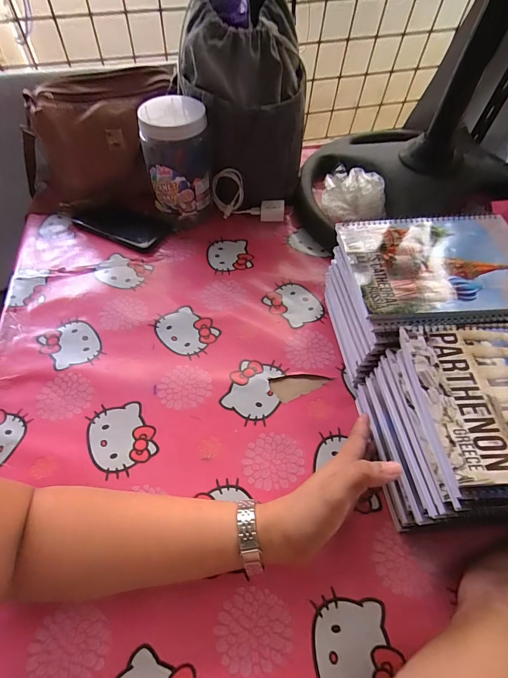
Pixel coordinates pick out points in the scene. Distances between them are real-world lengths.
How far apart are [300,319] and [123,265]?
288mm

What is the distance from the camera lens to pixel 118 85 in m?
0.554

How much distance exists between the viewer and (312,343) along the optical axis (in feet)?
1.511

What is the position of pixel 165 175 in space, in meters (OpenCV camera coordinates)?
(-0.137, -0.240, 0.526)

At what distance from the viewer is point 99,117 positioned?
1.792 ft

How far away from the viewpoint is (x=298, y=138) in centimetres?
56.5

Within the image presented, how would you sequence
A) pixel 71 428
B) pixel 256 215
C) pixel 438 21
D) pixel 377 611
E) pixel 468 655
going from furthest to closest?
pixel 438 21, pixel 256 215, pixel 71 428, pixel 377 611, pixel 468 655

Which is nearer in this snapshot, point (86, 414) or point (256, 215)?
point (86, 414)

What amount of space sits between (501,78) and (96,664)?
3.534 feet

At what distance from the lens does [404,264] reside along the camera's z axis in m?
0.387

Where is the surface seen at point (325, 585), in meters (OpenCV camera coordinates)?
(0.066, 0.232, 0.295)

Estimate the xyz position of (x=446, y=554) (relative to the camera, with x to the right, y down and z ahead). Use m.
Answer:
(0.184, 0.210, 0.316)

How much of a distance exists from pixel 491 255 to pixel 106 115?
57.6 cm

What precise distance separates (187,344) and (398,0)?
2.308 ft

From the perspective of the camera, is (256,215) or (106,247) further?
(256,215)

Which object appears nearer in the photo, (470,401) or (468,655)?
(468,655)

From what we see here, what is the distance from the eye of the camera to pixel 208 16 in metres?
0.473

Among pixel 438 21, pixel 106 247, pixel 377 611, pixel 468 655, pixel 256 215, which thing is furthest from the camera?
pixel 438 21

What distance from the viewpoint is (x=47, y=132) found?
548 millimetres

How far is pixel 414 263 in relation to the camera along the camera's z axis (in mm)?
388

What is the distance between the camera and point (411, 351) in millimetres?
321

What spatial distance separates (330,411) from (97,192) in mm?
537

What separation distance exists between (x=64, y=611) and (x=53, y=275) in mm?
449
